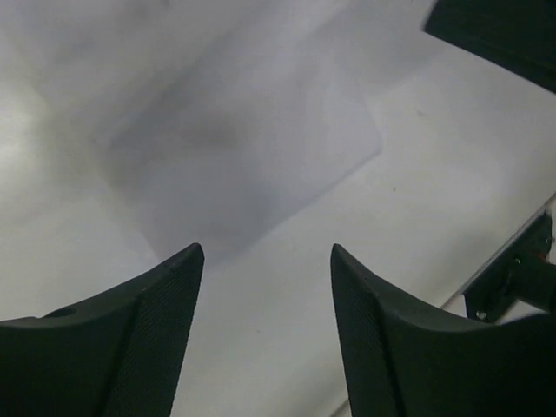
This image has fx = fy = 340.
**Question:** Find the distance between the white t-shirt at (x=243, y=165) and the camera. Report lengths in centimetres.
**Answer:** 23.5 centimetres

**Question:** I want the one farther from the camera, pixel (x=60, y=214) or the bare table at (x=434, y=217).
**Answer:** the bare table at (x=434, y=217)

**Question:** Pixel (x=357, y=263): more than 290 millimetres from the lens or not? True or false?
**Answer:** false

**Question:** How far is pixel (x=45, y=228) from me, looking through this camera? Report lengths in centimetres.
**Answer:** 18.6 centimetres

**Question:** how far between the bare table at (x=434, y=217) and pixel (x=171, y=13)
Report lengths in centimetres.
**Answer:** 30.9 centimetres

